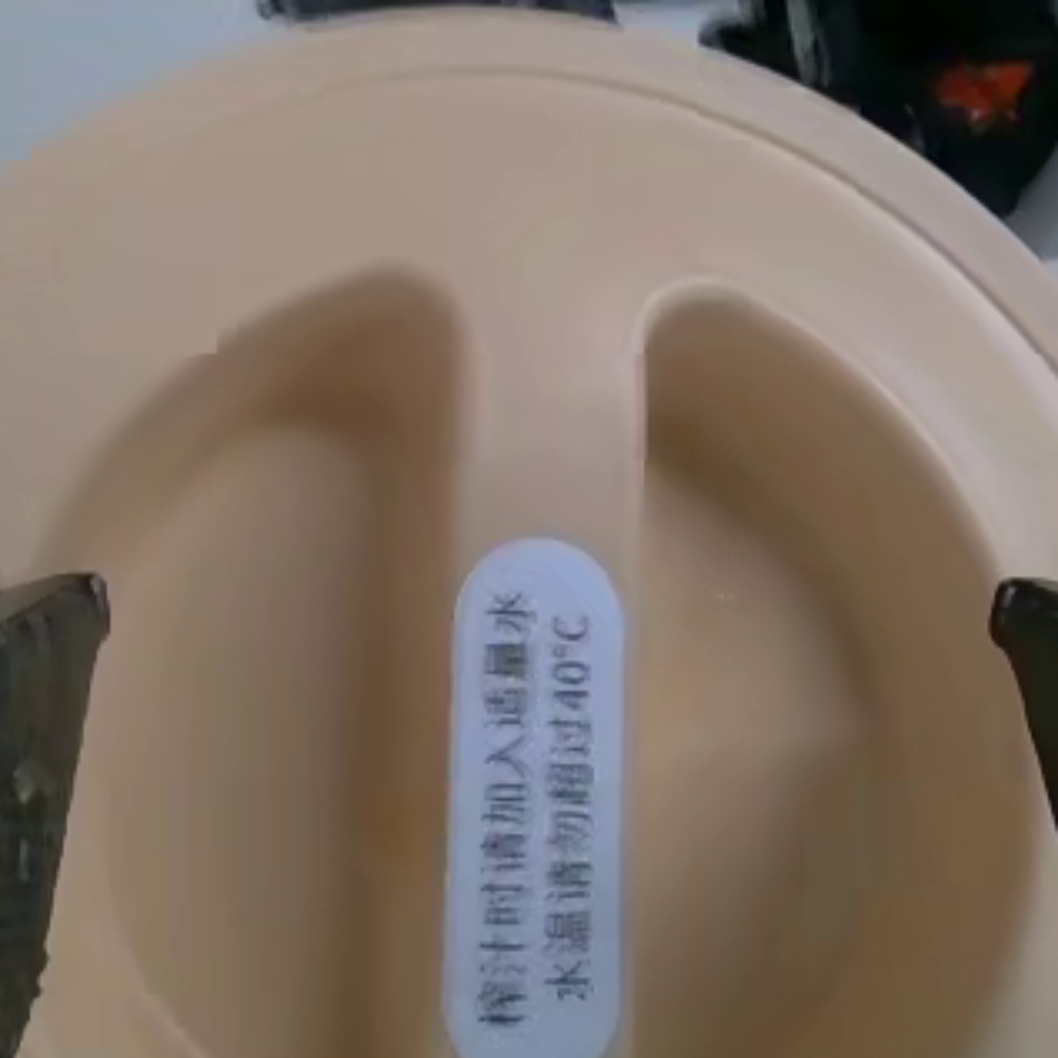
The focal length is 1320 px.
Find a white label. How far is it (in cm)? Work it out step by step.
Location: (539, 622)
Edge pixels: (450, 814), (617, 817)
Apparent span = sqrt((617 - 450)^2 + (817 - 814)^2) = 167 px
Actual span ≈ 1.2 cm
Distance from the camera = focal length * actual span / apparent span = 1320 * 1.2 / 167 = 9.5 cm
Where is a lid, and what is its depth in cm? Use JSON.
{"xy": [515, 398], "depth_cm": 10.5}
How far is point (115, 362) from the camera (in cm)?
10.8
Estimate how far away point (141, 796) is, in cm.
11.0
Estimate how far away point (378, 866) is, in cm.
10.9
